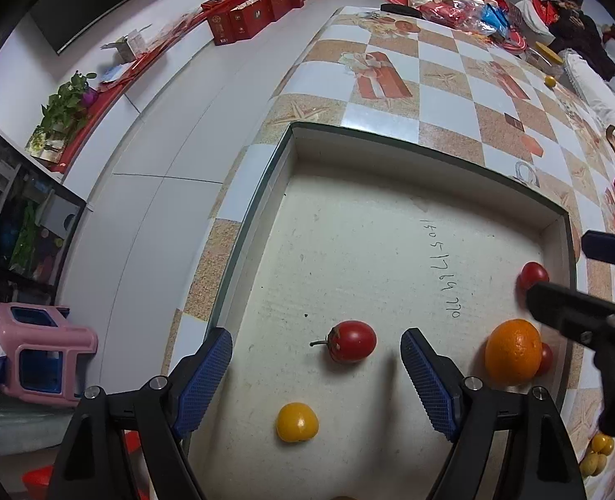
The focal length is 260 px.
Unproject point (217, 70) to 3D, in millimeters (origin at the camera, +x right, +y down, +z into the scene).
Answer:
(-546, -1079, 1190)

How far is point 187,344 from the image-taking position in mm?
139

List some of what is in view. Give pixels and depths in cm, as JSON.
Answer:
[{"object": "tray", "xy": [368, 255], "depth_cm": 14.5}, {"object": "tomato", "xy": [352, 340], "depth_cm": 11.2}]

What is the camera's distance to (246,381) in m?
0.128

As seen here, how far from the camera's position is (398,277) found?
0.457ft

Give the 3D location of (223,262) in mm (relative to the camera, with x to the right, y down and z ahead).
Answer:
(-53, 8, 153)

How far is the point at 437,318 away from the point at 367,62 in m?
0.259

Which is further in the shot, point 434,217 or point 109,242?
point 109,242

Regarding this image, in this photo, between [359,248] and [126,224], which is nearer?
[359,248]

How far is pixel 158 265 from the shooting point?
808 mm

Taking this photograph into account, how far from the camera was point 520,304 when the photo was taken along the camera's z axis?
12.5cm

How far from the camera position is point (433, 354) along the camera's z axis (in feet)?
0.278

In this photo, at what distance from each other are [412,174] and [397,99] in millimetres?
103

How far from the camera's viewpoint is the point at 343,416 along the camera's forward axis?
0.383 ft

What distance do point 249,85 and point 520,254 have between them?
135.4cm

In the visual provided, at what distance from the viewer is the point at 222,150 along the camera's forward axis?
94.1 cm

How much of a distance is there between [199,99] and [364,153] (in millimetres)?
1354

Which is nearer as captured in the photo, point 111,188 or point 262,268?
point 262,268
